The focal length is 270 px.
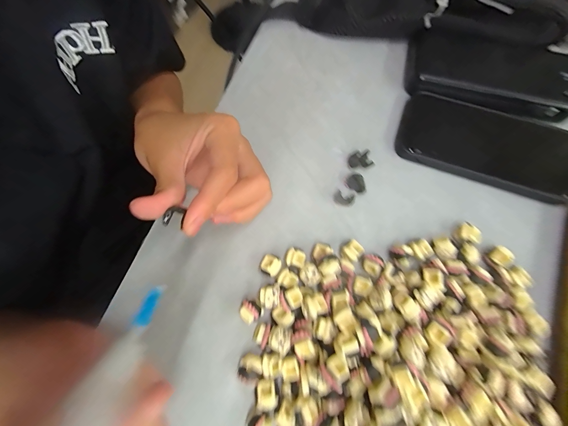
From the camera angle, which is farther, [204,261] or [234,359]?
[204,261]

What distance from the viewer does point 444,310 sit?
182mm

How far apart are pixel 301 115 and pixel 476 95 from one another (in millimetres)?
166

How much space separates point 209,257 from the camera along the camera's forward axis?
213 mm

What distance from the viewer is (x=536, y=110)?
255 mm

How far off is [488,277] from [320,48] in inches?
10.77

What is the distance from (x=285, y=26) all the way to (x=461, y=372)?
363mm

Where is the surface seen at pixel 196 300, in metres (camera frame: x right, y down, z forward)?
(-0.066, 0.066, 0.200)

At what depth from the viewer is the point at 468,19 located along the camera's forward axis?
10.44 inches

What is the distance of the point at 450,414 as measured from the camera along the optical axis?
158 mm

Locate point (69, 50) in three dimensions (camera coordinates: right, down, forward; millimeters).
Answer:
(-171, -130, 212)

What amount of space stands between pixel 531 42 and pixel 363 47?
156mm

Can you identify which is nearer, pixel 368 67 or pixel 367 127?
pixel 367 127

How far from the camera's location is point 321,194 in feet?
0.77

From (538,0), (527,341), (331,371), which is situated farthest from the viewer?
(538,0)

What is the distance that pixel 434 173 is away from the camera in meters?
0.24

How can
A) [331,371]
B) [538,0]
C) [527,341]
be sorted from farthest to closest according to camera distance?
1. [538,0]
2. [527,341]
3. [331,371]

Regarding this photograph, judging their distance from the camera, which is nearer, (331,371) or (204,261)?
(331,371)

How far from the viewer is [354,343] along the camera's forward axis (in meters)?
0.16

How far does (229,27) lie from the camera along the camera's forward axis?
169.4 cm

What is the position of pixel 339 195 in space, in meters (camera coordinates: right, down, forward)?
(0.049, -0.015, 0.232)

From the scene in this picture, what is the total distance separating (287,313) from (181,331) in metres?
0.08

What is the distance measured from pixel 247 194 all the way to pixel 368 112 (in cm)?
16.9
